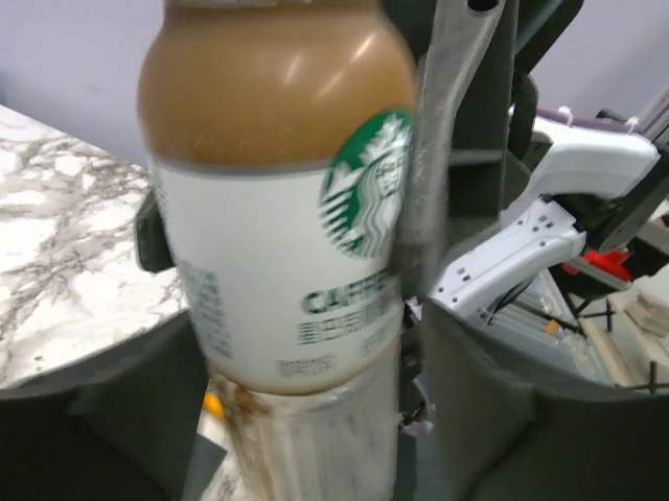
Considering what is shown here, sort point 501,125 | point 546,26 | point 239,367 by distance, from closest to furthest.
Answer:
point 239,367 → point 501,125 → point 546,26

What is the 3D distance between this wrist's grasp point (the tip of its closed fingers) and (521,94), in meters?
0.200

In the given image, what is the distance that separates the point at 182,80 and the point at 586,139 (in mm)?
342

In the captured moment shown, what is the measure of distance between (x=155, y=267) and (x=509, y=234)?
418 millimetres

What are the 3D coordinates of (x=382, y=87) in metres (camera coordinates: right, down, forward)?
(0.008, -0.029, 0.071)

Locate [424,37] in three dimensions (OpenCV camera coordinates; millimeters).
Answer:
(27, -68, 126)

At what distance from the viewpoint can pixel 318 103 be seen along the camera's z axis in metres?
0.067

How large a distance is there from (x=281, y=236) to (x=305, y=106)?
2.3 cm

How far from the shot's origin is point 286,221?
74 millimetres

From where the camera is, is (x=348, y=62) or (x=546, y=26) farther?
(x=546, y=26)

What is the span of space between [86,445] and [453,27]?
11.9 cm

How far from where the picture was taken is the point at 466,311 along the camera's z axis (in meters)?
0.449

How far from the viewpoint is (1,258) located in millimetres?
446

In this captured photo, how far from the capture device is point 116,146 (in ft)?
2.282

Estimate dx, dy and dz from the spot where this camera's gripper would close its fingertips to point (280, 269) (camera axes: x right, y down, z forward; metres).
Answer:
(-0.004, -0.016, -0.071)

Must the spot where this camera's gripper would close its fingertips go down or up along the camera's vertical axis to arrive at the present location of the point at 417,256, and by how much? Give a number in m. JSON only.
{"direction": "up", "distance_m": 0.019}

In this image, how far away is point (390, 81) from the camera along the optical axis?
7.2 centimetres

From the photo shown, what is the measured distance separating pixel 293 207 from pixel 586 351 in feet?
3.094

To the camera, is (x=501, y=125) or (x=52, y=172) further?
(x=52, y=172)

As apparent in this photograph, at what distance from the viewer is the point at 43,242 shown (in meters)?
0.484

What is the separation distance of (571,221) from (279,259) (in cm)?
42.9

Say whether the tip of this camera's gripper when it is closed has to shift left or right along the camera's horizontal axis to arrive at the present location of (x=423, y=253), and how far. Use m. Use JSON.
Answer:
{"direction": "right", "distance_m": 0.023}

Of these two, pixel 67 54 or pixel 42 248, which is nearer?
pixel 42 248

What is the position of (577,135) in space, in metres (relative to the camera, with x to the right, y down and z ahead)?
(0.187, -0.094, 0.317)

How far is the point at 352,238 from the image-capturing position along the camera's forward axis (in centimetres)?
7.9

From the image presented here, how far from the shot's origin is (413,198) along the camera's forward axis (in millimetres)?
80

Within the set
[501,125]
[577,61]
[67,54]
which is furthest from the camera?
[67,54]
